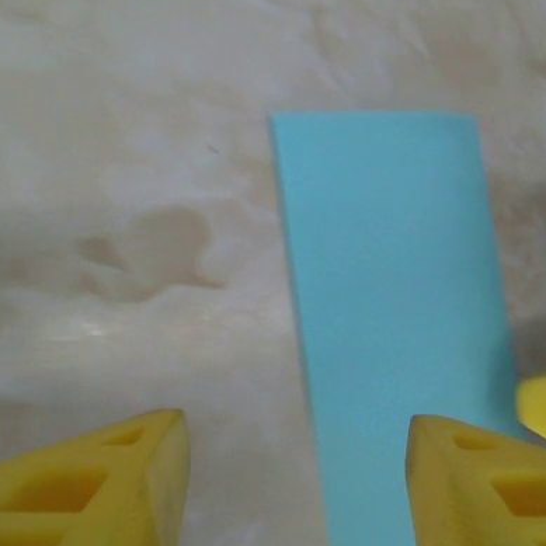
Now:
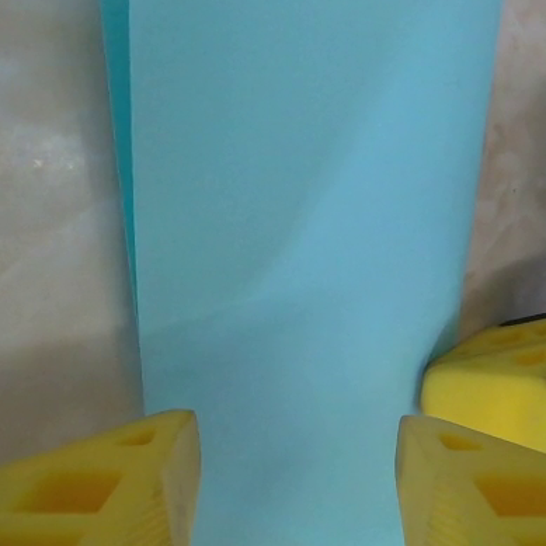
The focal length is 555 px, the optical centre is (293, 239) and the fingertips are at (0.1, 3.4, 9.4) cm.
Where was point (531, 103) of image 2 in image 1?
[538, 193]
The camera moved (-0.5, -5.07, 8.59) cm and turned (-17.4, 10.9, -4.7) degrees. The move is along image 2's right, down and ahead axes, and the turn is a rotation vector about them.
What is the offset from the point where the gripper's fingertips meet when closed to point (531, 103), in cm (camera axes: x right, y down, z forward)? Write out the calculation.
In image 1: (538, 193)
Lens distortion: small
With the camera's turn undone = (538, 193) rotated by (17.4, -10.9, 4.7) degrees = (441, 39)
Shift in x = 441 − 531 = -90 px
Pixels from centre = 441 − 293 = 148 px
Depth = (focal length × move right − pixels from centre × move ahead) ÷ shift = (555 × (-0.5) − 148 × 8.59) ÷ (-90) = (-277.5 − 1271.32) ÷ (-90) = -1548.82 ÷ (-90) = 17.2 cm
Right of the camera = (x − centre x) × depth ÷ focal length = (531 − 293) × 17.2 ÷ 555 = 7.4 cm
Down from the camera = (y − centre y) × depth ÷ focal length = (103 − 239) × 17.2 ÷ 555 = -4.2 cm
Offset = (right, down, depth) − fingertips = (7.4, -4.2, 17.2) − (0.1, 3.4, 9.4) = (7.3, -7.6, 7.8) cm
Between the fingers? no
